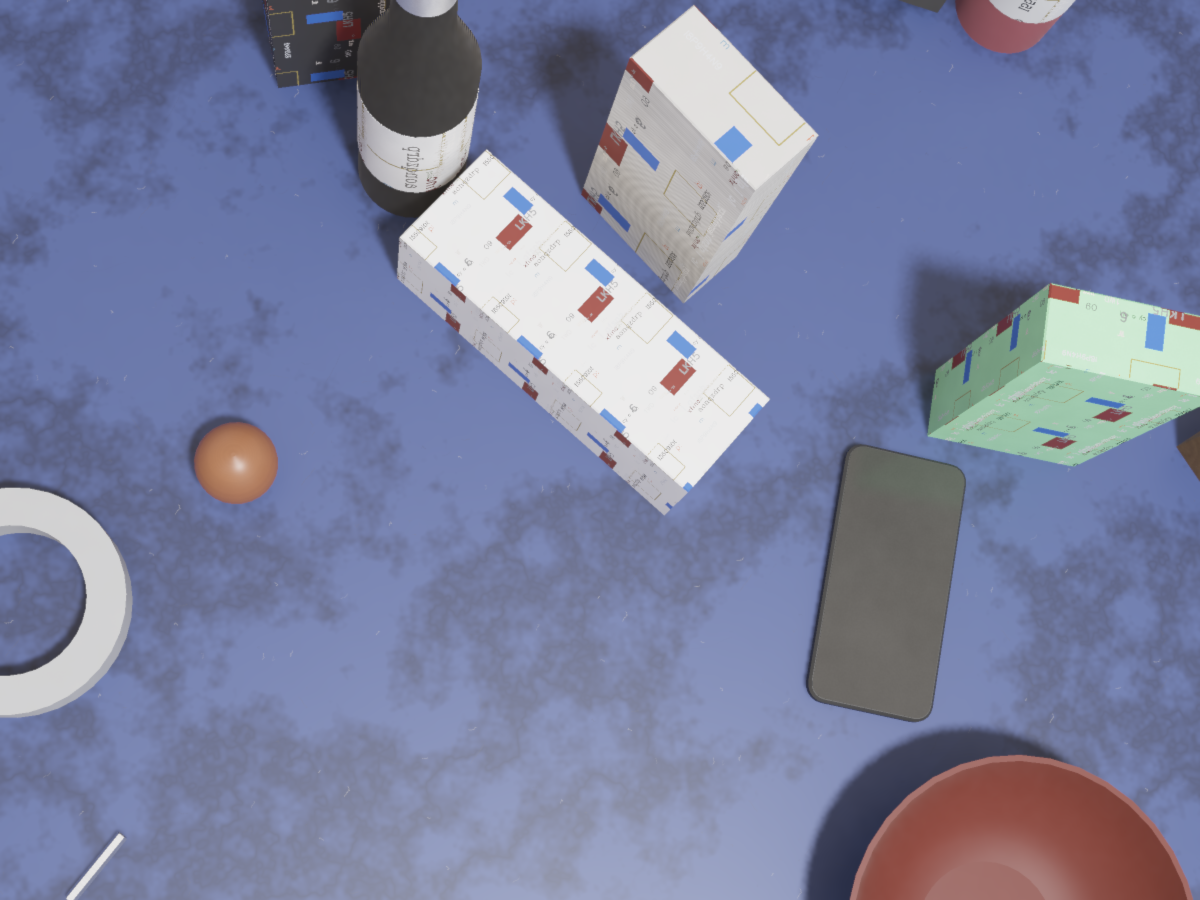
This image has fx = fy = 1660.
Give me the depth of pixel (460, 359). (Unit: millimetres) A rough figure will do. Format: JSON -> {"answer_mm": 917}
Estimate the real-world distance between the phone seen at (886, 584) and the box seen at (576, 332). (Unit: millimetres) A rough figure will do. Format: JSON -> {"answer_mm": 225}
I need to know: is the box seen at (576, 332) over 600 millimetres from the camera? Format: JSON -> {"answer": true}
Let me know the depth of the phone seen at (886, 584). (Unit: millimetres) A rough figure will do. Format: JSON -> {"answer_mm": 916}
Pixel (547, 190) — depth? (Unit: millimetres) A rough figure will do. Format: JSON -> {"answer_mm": 945}
